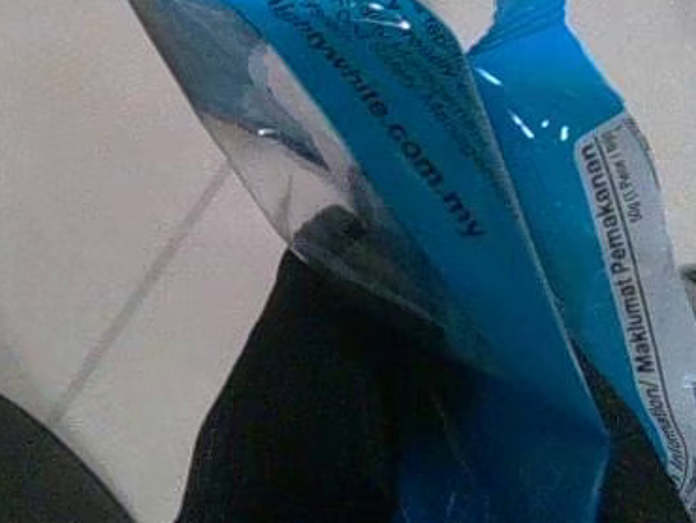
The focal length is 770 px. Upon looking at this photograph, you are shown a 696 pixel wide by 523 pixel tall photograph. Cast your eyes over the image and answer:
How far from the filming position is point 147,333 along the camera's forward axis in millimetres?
624

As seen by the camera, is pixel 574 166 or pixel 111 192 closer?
pixel 574 166

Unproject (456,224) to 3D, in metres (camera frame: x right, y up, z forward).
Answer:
(0.009, 0.003, 0.064)

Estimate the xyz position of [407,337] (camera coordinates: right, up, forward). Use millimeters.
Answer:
(5, -7, 71)

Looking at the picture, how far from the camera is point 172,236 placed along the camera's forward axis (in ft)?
1.99

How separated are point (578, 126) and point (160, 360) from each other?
0.56 meters

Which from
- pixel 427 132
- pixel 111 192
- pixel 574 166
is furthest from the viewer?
pixel 111 192

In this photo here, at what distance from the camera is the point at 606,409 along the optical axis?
6.9 cm

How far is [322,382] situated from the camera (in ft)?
0.21

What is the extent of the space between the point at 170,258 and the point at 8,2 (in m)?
0.25

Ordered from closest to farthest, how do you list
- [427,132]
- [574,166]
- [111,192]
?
[427,132] < [574,166] < [111,192]

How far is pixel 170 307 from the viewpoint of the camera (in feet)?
2.02

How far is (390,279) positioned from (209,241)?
543mm

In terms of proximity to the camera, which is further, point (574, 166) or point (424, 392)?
point (574, 166)

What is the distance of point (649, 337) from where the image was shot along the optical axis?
0.352 feet

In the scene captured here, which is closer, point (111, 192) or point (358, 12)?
point (358, 12)

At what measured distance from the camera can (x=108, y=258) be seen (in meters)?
0.62

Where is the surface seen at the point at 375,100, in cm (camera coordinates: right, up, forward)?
(0.2, 1.4, 6.7)

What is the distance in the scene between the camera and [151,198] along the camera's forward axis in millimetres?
603

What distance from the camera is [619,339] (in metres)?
0.10

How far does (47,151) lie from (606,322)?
0.59 m

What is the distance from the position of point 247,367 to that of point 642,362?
0.06 m

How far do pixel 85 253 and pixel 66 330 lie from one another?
0.07 metres
